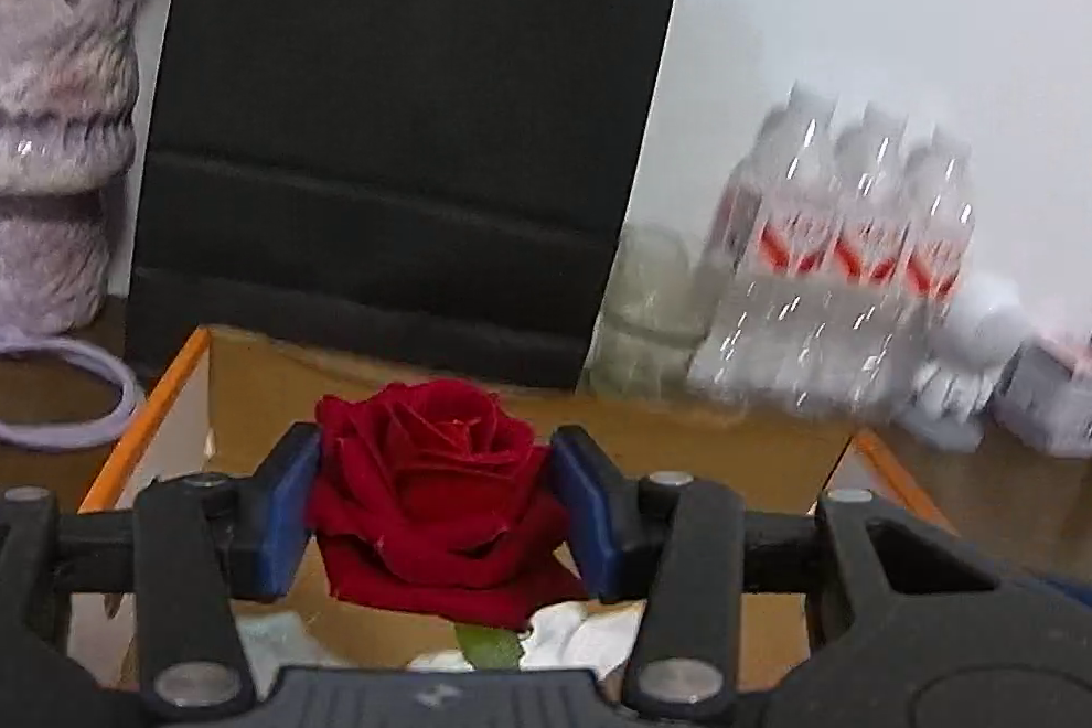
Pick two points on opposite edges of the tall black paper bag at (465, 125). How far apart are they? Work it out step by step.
Actual size ≈ 24.8 cm
Edge pixels: (159, 67), (636, 158)
Apparent size = √((636 - 159)² + (158 - 67)²) = 486 px
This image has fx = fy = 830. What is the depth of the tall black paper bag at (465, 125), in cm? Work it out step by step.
Distance from the camera = focal length × actual size / apparent size = 830 × 24.8 / 486 = 42.4 cm
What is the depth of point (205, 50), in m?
0.395
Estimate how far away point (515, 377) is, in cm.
44.9
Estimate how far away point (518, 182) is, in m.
0.421
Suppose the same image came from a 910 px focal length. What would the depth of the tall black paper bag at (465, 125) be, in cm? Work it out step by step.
Distance from the camera = focal length × actual size / apparent size = 910 × 24.8 / 486 = 46.4 cm
